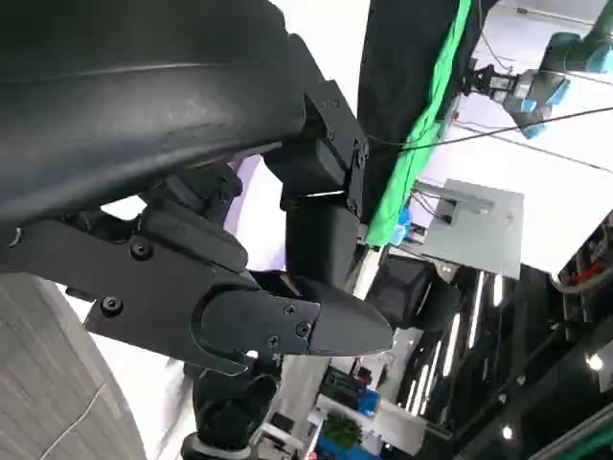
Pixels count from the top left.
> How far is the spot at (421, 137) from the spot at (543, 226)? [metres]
1.69
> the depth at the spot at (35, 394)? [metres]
1.22
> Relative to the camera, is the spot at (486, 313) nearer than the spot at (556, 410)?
no
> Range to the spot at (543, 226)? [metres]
2.26
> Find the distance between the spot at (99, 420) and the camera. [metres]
1.54
